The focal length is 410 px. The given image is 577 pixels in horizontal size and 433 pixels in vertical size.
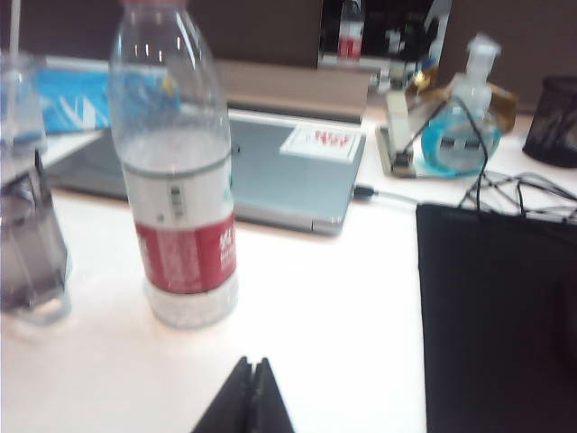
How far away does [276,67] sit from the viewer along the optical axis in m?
0.706

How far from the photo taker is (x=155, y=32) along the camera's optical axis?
187 millimetres

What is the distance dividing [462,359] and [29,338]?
28.8 cm

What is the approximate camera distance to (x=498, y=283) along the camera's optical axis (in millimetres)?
333

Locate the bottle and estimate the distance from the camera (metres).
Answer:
(177, 171), 0.213 metres

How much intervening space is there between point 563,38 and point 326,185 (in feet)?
1.560

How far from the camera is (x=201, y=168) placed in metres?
0.217

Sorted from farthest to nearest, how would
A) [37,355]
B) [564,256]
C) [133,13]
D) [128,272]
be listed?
[564,256] > [128,272] > [37,355] > [133,13]

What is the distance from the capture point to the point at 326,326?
0.293 meters

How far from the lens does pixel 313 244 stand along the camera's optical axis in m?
0.373

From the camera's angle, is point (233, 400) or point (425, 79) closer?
point (233, 400)

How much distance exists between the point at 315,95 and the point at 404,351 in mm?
521

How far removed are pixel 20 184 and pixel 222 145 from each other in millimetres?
133

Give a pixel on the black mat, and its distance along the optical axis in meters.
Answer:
(499, 315), 0.304 meters

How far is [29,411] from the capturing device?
23.2cm

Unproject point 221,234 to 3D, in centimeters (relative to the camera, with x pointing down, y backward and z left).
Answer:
(1.2, -25.3, 4.5)

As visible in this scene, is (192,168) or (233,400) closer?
(233,400)

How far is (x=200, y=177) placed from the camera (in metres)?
0.220

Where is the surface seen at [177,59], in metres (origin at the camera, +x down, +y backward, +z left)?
(-0.071, -0.187, 0.053)

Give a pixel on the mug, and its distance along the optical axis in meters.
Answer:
[30,239], 0.257 meters
